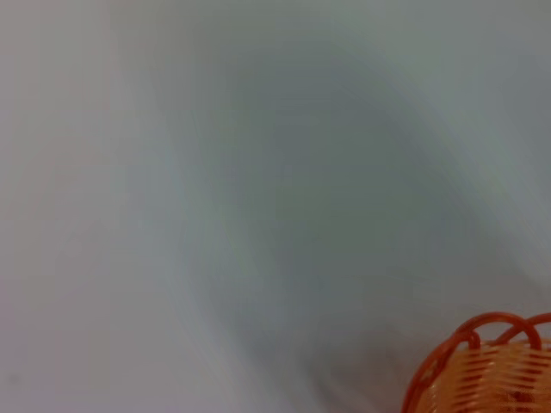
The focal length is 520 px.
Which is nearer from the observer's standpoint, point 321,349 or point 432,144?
point 321,349

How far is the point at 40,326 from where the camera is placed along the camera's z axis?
0.20m

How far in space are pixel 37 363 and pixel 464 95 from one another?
23.7 centimetres

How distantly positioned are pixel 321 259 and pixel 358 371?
48 mm

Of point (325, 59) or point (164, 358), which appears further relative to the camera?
point (325, 59)

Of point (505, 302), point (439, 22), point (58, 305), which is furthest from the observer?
point (439, 22)

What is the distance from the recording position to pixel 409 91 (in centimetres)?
27.2

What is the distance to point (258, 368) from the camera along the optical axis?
208 millimetres

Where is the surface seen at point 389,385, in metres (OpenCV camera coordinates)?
(0.049, 0.072, 0.214)

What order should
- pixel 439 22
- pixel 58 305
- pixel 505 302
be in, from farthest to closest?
pixel 439 22, pixel 505 302, pixel 58 305

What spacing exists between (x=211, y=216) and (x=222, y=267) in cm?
2.3

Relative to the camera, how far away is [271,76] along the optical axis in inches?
10.20

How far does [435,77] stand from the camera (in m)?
0.28

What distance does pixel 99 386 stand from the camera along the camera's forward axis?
19.5 centimetres

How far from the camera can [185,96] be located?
246mm

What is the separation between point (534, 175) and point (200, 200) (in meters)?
0.17

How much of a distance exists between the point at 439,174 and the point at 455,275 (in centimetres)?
5.1

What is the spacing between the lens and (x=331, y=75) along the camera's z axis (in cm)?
26.6

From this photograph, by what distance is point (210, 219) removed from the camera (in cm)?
22.6

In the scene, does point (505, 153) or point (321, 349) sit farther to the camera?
point (505, 153)

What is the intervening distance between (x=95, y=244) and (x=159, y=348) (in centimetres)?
4.9

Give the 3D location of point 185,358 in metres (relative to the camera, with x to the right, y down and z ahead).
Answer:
(-0.033, 0.058, 0.204)

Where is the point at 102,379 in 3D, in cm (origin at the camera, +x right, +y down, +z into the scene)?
(-6.2, 6.3, 19.6)
